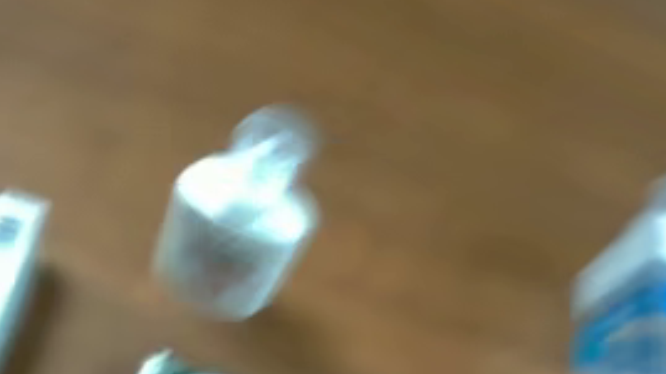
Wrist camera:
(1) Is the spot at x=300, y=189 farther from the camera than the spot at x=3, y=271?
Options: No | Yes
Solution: Yes
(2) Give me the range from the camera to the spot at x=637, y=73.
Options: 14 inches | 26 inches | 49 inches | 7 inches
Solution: 26 inches
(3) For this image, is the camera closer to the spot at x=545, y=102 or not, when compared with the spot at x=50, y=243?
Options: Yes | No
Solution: No
